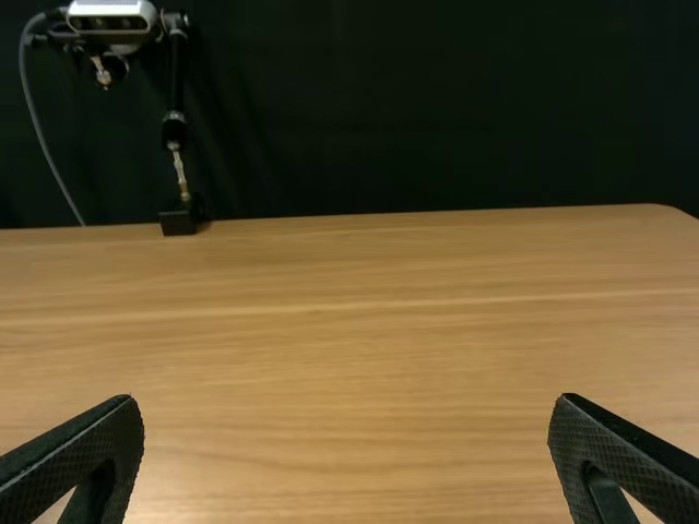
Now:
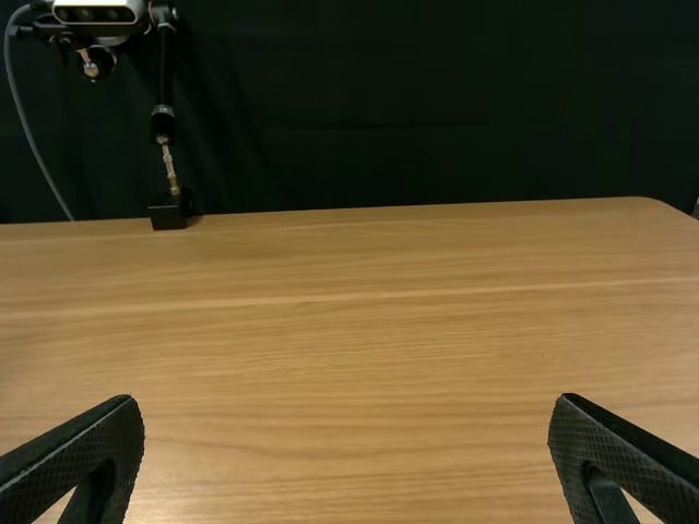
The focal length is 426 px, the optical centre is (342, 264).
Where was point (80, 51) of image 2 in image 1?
[93, 59]
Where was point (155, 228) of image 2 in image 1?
[165, 234]
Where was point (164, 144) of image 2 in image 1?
[175, 150]
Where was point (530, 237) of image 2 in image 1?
[542, 245]
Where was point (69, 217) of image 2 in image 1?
[80, 222]
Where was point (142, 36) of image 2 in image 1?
[154, 43]
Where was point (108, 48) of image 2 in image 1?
[121, 56]
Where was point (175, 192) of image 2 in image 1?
[185, 198]
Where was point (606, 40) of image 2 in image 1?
[620, 46]
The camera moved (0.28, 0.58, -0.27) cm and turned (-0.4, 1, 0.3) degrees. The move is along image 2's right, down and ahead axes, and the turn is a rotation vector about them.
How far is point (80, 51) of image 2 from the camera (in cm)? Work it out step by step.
Match in image 1: (93, 59)
Lens distortion: small
Corrected for the turn = (93, 59) rotated by (0.4, -1, -0.3) degrees = (81, 54)
Parallax in y = 54 - 51 = 3 px, too small to triangulate
Depth ≈ 46.7 cm
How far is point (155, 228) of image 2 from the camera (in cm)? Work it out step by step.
Match in image 1: (165, 234)
Lens distortion: small
Corrected for the turn = (165, 234) rotated by (0.4, -1, -0.3) degrees = (156, 232)
Parallax in y = 232 - 228 = 4 px, too small to triangulate
Depth ≈ 58.4 cm
